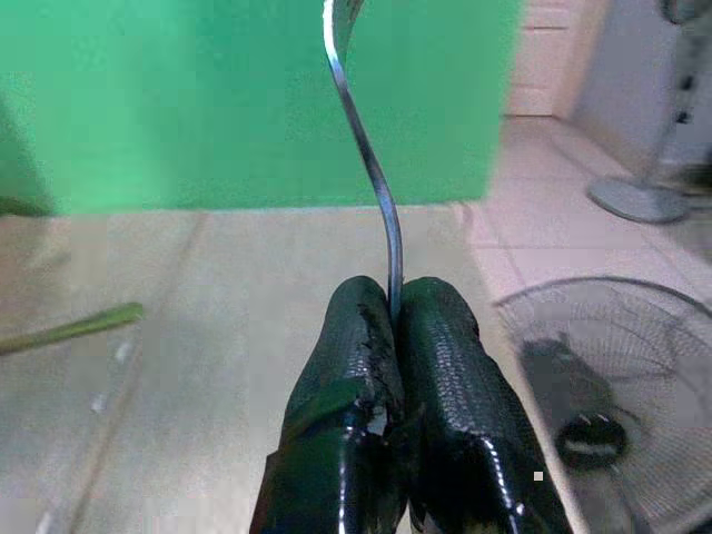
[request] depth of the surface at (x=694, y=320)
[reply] 578 millimeters or so.
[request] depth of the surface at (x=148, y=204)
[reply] 397 millimeters or so.
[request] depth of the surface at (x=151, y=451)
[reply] 229 millimeters or so.
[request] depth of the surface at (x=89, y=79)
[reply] 333 millimeters or so.
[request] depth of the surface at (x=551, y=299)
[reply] 694 millimeters or so.
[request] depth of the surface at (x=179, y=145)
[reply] 366 millimeters or so.
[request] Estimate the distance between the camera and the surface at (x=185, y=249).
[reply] It's roughly 363 millimeters from the lens.
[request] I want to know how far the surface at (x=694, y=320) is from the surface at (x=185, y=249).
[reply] The distance is about 617 millimeters.
